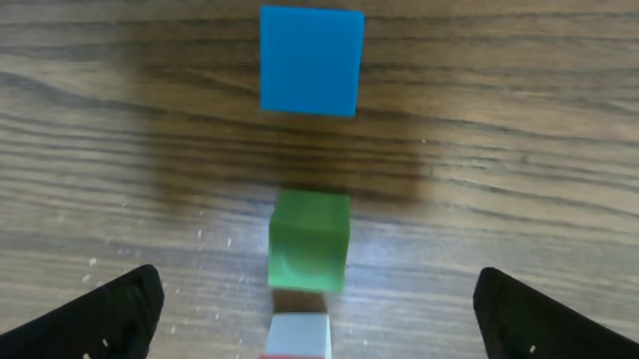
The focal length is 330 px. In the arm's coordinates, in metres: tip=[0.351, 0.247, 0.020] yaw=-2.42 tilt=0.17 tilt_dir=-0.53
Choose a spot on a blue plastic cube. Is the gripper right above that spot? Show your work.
Blue plastic cube: pixel (311, 60)
Spot straight below the gripper: (320, 267)
Offset right in the image ≈ -0.004 m
Offset up in the image ≈ 0.064 m
Image right, in the arm's axes = (cos(yaw), sin(yaw)) = (cos(-2.42), sin(-2.42)) = (-0.751, -0.661)
Image up, in the arm's axes = (-sin(yaw), cos(yaw)) = (0.661, -0.751)
Move = offset right × image right + offset up × image up = -0.004 × (-0.751, -0.661) + 0.064 × (0.661, -0.751) = (0.045, -0.045) m
Target = tip + move = (0.351, 0.247) + (0.045, -0.045) = (0.396, 0.202) m
Distance to move = √(0.045² + (-0.045)²) = 0.064 m
Lined up (within 0.02 m)? 0.064 ≥ 0.02, so no
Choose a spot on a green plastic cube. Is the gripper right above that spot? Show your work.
Green plastic cube: pixel (311, 239)
Spot straight below the gripper: (320, 267)
Offset right in the image ≈ -0.003 m
Offset up in the image ≈ 0.010 m
Image right, in the arm's axes = (cos(yaw), sin(yaw)) = (cos(-2.42), sin(-2.42)) = (-0.751, -0.661)
Image up, in the arm's axes = (-sin(yaw), cos(yaw)) = (0.661, -0.751)
Move = offset right × image right + offset up × image up = -0.003 × (-0.751, -0.661) + 0.010 × (0.661, -0.751) = (0.009, -0.006) m
Target = tip + move = (0.351, 0.247) + (0.009, -0.006) = (0.360, 0.241) m
Distance to move = √(0.009² + (-0.006)²) = 0.011 m
Lined up (within 0.02 m)? 0.011 < 0.02, so yes
